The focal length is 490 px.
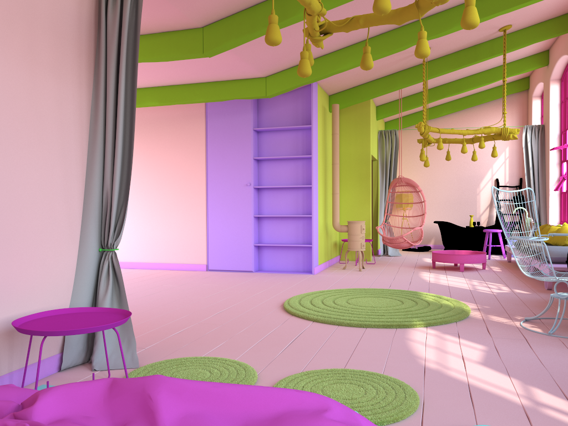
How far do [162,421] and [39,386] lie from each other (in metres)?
1.82

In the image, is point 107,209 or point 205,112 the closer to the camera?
point 107,209

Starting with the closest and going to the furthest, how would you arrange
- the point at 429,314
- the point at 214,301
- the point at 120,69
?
the point at 120,69 → the point at 429,314 → the point at 214,301

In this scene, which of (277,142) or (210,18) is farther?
(277,142)

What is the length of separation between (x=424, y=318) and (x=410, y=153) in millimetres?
8776

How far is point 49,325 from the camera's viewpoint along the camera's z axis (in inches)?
103

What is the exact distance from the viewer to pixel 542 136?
10012 millimetres

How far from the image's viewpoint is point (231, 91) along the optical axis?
7.22 metres

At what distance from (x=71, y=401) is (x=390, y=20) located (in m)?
3.12

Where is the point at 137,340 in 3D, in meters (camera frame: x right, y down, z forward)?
(-1.16, 0.97, 3.89)

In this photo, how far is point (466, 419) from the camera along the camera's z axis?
242 centimetres

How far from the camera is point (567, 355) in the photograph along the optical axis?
3.44m

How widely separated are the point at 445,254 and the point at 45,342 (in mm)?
6520

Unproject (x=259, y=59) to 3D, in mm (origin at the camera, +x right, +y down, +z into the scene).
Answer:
(-319, -2062, 6354)

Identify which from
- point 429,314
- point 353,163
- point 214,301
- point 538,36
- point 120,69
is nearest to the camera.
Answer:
point 120,69

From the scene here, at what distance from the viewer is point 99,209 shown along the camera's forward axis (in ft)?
11.3

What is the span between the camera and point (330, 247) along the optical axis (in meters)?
8.97

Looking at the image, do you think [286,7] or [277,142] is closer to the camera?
[286,7]

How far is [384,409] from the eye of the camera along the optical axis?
2.46 m

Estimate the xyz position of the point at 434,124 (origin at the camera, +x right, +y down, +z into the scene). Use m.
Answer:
(3.77, -2.37, 12.36)

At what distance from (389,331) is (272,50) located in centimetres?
383

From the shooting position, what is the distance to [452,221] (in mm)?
12280

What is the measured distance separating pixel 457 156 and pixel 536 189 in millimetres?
2585
